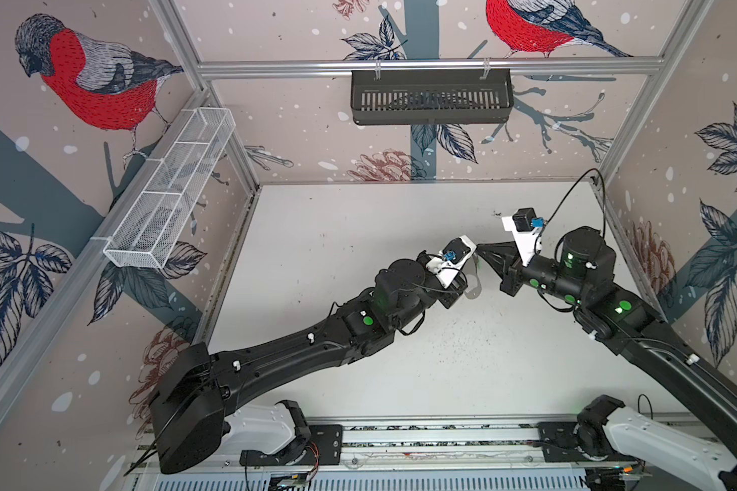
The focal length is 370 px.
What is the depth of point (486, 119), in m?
0.951
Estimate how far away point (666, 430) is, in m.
0.556
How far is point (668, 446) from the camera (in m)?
0.534
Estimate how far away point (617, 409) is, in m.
0.648
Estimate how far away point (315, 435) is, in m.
0.754
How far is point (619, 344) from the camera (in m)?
0.510
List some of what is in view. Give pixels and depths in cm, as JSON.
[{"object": "aluminium base rail", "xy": [391, 459], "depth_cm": 73.6}]
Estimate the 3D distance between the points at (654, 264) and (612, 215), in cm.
23.9
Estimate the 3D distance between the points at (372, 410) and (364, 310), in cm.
35.5
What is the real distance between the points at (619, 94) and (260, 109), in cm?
104.4
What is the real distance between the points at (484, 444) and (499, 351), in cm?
19.9
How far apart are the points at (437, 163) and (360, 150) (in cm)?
26.4
